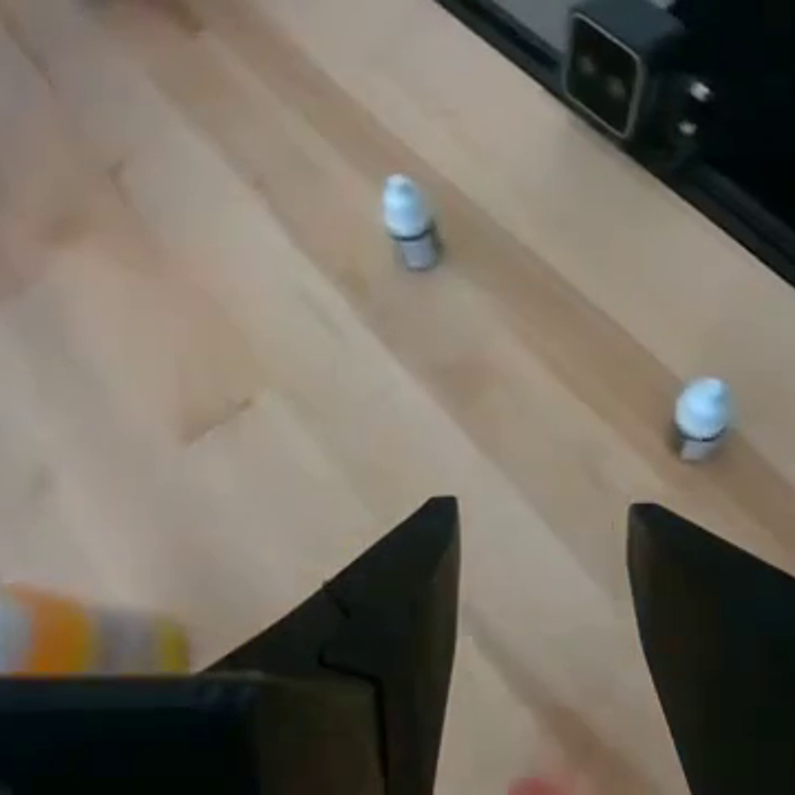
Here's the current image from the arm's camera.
Estimate the straight-line distance from the gripper tips to the small white-capped bottle near 705,405.
1: 13.7 cm
2: 26.1 cm
3: 7.2 cm
1
